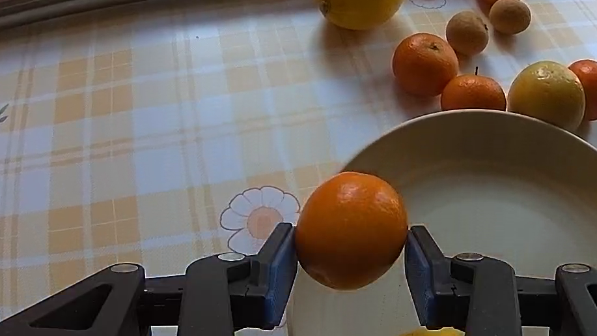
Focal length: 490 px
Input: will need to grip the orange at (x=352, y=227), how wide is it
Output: 3 cm
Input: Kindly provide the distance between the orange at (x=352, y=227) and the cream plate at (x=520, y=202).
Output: 14 cm
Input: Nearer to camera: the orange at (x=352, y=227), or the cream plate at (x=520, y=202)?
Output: the orange
